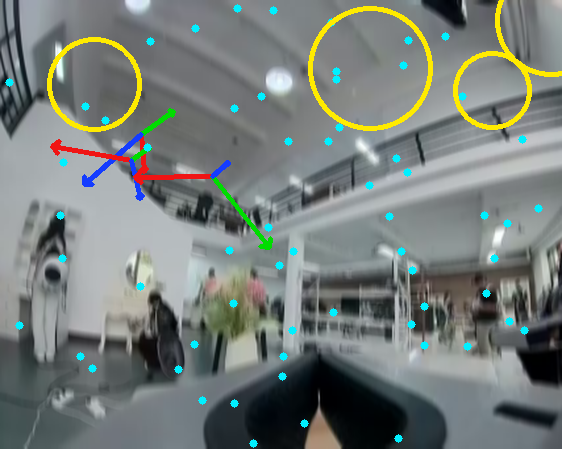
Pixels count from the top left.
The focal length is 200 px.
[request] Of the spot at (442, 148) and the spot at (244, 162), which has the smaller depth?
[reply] the spot at (442, 148)
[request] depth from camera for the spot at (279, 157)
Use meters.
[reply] about 5.52 m
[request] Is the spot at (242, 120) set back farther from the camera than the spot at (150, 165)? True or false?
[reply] false
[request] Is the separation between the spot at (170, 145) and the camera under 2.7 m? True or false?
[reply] false
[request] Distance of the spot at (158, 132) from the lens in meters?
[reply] about 5.71 m
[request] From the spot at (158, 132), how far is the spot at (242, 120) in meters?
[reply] about 2.69 m
